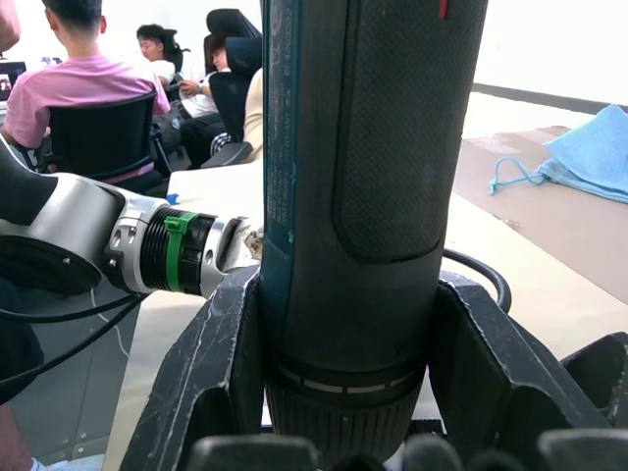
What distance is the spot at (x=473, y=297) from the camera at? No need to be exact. 8 cm
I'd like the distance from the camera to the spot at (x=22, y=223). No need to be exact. 23 cm
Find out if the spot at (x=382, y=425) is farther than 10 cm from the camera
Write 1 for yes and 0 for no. 0
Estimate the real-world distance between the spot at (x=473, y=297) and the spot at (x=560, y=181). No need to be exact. 57 cm
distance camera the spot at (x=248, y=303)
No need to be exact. 7 cm
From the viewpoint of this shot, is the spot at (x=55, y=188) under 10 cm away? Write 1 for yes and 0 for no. 0
